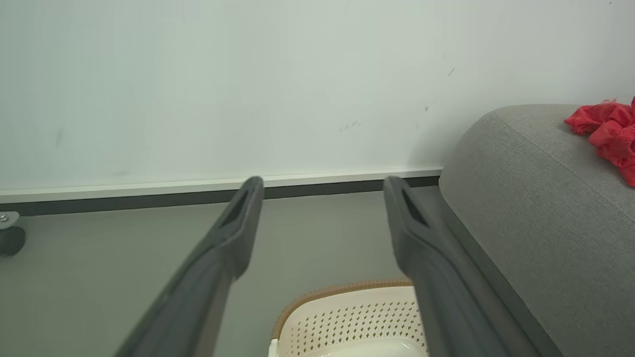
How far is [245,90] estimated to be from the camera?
1.922ft

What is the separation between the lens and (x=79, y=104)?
525 millimetres

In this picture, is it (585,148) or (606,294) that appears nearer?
(606,294)

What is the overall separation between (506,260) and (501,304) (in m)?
0.094

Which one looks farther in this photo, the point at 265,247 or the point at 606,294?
the point at 265,247

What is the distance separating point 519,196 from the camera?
51.3cm

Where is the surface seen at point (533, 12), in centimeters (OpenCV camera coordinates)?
(47.2, -36.2, 62.4)

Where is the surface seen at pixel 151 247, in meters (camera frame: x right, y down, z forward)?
(-0.338, 0.141, 0.616)

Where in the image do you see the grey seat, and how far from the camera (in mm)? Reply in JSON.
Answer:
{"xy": [548, 220], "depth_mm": 467}

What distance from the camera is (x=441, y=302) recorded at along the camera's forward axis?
6.9 cm

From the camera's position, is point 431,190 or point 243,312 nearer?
point 243,312

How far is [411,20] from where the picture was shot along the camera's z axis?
1.896 ft

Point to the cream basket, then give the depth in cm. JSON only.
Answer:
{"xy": [352, 325], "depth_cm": 50.2}

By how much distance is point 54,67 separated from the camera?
1.579 ft

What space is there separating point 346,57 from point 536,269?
50.9 centimetres

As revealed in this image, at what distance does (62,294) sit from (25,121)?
1.029ft

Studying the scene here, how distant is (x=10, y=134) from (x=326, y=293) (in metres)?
0.625

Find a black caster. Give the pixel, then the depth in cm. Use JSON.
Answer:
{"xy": [2, 242], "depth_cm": 52.1}

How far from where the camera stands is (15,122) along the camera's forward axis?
1.688 feet

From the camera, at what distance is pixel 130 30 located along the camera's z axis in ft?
1.571
